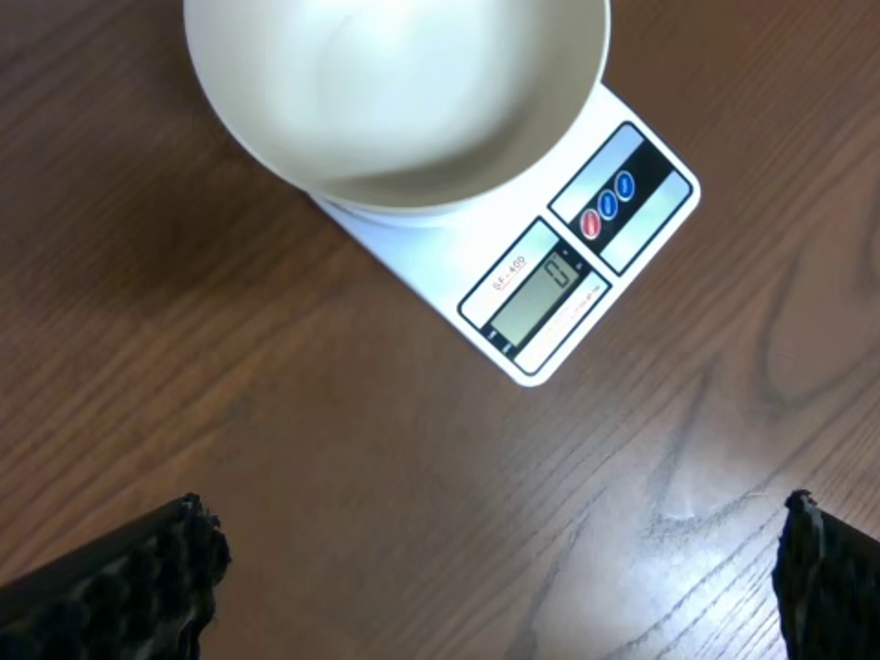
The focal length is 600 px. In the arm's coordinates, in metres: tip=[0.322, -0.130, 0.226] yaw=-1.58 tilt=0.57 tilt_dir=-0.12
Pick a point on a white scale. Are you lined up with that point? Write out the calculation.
White scale: at (523, 264)
Where the gripper would land: (468, 437)
Gap right in the image ~ 0.026 m
Gap up in the image ~ 0.091 m
Image right, in the arm's axes = (cos(yaw), sin(yaw)) = (cos(-1.58), sin(-1.58)) = (-0.009, -1.000)
Image up, in the arm's axes = (-sin(yaw), cos(yaw)) = (1.000, -0.009)
Move = gap right * image right + gap up * image up = 0.026 * (-0.009, -1.000) + 0.091 * (1.000, -0.009) = (0.091, -0.027) m
New position = tip + move = (0.322, -0.130) + (0.091, -0.027) = (0.413, -0.157) m
Length of the move = sqrt(0.091**2 + (-0.027)**2) = 0.095 m
Lined up (within 0.02 m)? 0.095 >= 0.02, so no
